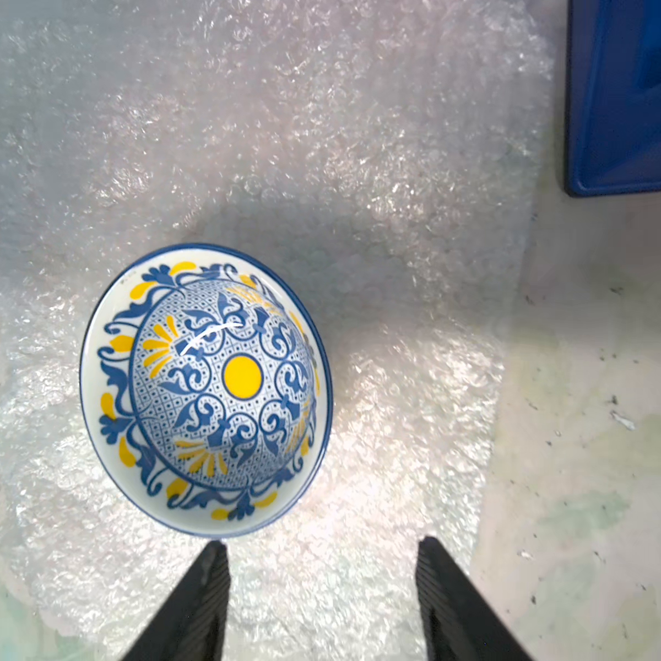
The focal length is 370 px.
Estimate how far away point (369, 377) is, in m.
0.200
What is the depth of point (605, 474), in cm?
17.9
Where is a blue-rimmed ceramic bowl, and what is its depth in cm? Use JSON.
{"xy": [207, 405], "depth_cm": 19.7}
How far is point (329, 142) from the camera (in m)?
0.194
